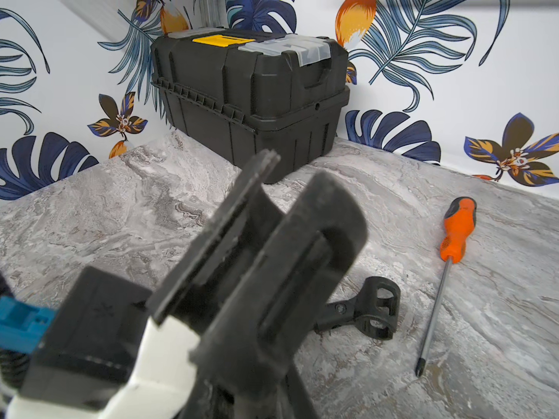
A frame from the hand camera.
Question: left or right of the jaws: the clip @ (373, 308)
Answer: Right

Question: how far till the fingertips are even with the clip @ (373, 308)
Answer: About 12.4 centimeters

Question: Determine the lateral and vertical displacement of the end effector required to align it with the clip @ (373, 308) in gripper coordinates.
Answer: 11.5 centimeters right, then 8.8 centimeters down

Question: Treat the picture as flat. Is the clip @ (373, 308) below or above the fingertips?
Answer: Above

